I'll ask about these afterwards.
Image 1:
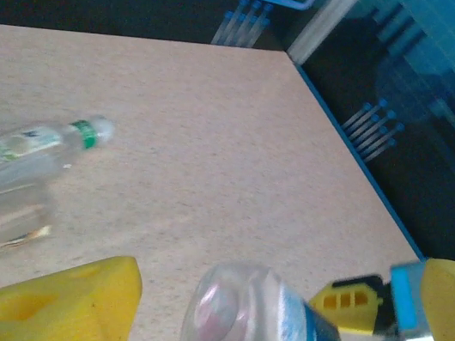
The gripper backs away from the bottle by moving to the right.
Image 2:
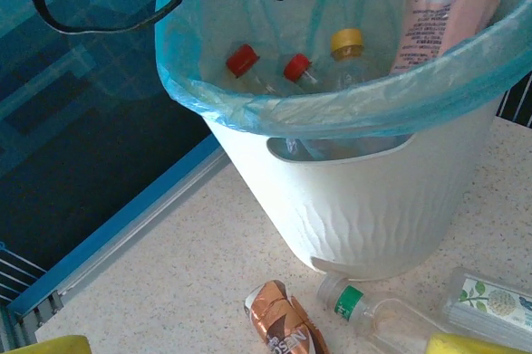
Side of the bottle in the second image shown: right.
